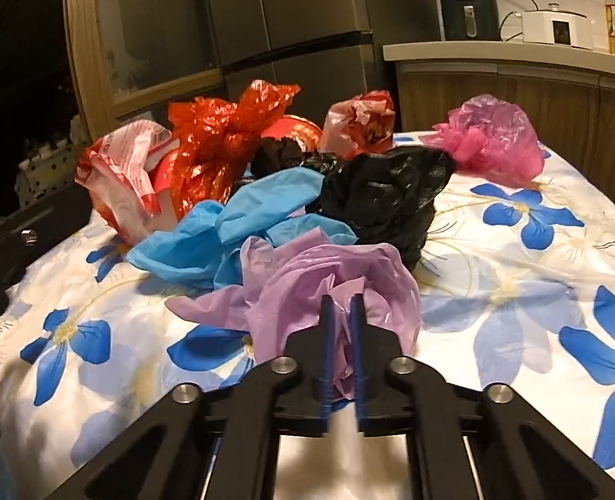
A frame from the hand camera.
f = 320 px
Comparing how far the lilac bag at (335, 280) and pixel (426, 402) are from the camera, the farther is the lilac bag at (335, 280).
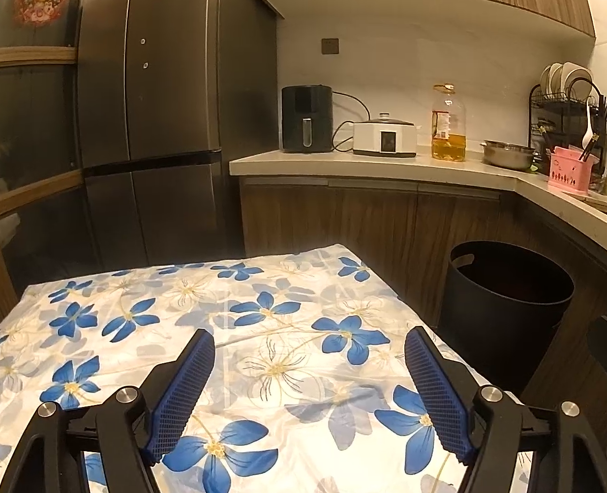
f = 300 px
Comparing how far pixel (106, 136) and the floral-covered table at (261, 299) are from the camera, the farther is pixel (106, 136).
